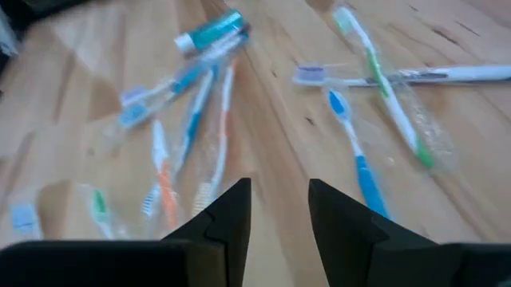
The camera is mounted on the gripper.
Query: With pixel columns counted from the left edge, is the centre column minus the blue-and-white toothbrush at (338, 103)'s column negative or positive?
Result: negative
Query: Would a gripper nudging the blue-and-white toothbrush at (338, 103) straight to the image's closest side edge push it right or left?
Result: right
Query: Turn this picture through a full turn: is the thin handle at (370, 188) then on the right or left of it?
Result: right
